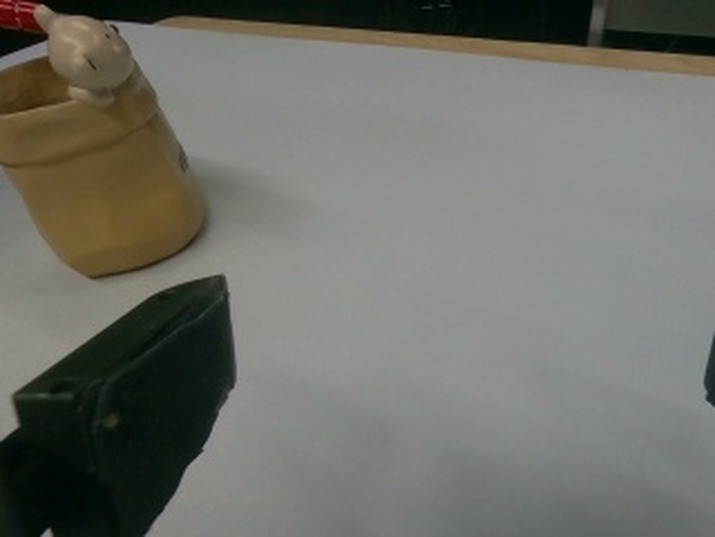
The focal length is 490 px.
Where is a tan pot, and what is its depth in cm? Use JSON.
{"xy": [92, 162], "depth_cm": 19.4}
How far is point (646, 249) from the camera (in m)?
0.211
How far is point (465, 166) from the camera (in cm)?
27.3
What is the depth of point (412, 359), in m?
0.178
